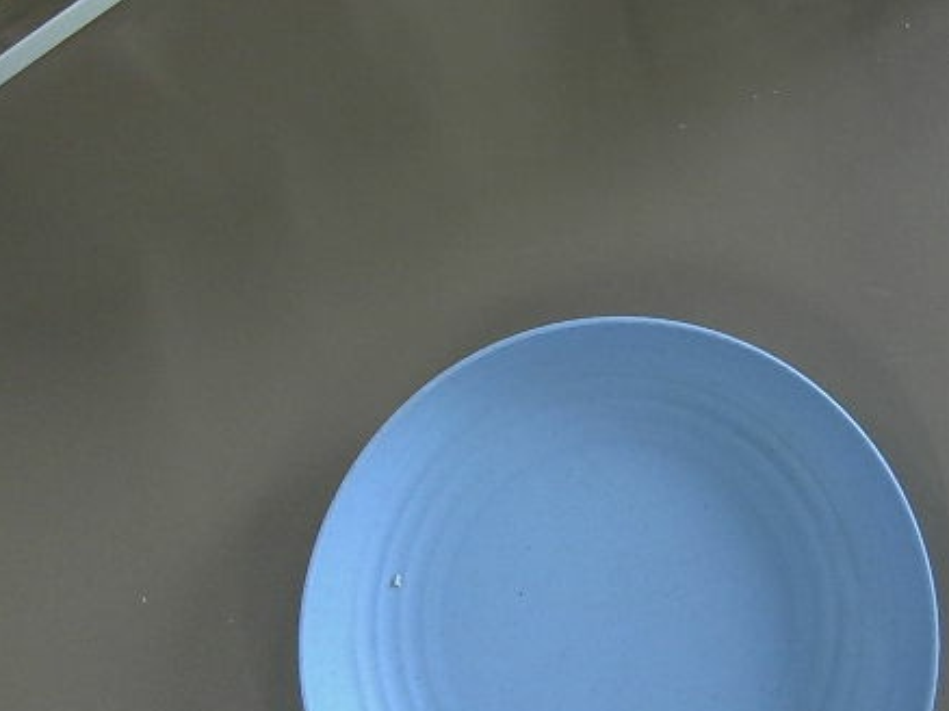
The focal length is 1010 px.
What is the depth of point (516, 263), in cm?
39.5
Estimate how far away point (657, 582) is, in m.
0.381
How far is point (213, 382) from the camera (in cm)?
38.7
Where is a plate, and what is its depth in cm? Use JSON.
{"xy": [620, 562], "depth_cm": 38.1}
